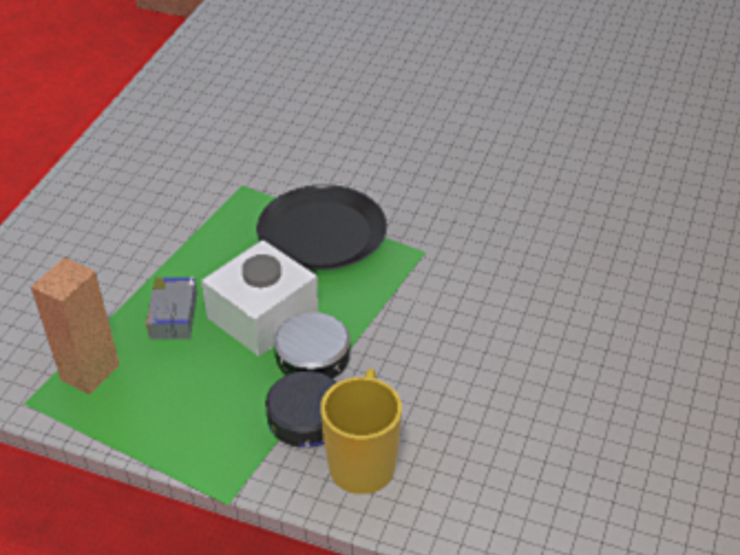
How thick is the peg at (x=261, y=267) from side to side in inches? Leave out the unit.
1.8

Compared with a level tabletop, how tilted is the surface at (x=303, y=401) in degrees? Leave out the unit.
0

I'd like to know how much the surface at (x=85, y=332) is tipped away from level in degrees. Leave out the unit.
90

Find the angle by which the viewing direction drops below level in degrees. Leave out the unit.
43

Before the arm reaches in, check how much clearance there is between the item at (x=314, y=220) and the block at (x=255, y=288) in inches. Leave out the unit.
0.8

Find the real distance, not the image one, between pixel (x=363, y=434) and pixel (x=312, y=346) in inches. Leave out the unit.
4.9

